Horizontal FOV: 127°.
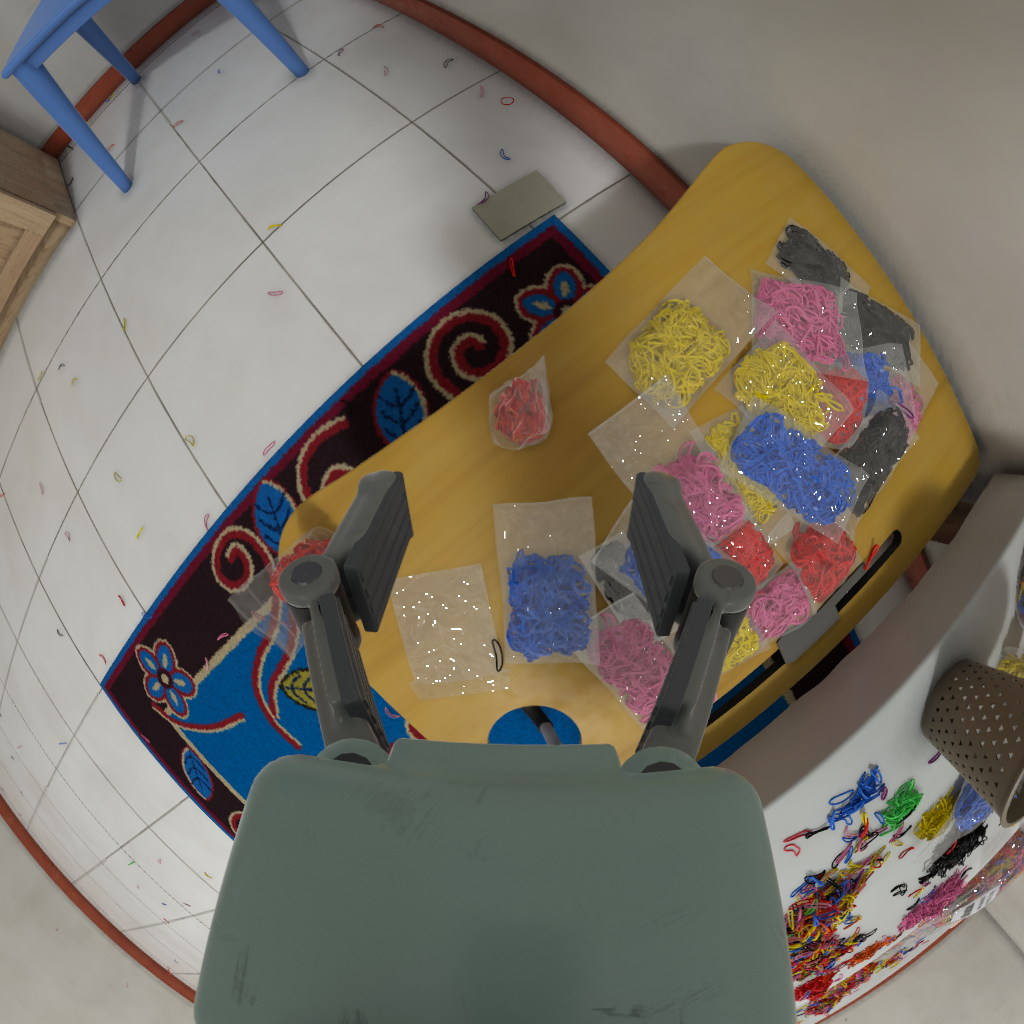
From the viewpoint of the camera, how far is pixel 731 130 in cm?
33.3

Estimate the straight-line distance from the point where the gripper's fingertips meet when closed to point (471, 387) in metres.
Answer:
0.212

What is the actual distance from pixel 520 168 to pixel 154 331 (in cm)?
65.0

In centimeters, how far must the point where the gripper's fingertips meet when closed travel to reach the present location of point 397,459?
21.9

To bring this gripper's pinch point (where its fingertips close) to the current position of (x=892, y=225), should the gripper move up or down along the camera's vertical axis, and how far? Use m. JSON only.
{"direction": "up", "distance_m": 0.260}

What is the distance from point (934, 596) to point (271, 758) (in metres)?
0.945

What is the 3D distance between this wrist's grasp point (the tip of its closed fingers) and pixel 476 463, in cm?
20.0

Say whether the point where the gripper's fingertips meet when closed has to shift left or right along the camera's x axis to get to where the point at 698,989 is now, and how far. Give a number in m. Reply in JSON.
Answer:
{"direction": "right", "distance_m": 0.017}

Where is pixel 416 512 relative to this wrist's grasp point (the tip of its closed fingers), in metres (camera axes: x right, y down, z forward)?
(-0.072, -0.002, 0.201)

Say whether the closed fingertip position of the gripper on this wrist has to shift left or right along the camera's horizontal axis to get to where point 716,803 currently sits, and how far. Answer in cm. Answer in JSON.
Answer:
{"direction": "right", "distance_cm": 2.3}

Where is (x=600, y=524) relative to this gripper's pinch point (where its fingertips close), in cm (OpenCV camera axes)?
(6.2, 0.6, 19.7)

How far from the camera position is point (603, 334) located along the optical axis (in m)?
0.317

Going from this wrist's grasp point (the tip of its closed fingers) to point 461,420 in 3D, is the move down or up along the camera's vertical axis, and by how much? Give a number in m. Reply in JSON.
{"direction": "up", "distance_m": 0.068}

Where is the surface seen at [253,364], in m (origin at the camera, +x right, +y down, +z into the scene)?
(-0.380, -0.217, 0.585)

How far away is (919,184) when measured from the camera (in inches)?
7.87

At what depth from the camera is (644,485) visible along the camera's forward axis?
129 mm

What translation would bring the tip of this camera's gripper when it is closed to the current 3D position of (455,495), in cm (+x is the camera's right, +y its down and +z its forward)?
(-4.3, -1.5, 19.8)

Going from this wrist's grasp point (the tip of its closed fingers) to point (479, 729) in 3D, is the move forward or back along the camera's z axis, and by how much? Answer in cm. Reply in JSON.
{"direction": "forward", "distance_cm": 22.0}

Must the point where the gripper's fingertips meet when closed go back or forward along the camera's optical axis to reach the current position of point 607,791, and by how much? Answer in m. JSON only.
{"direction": "back", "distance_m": 0.088}

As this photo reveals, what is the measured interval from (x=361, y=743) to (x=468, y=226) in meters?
0.651
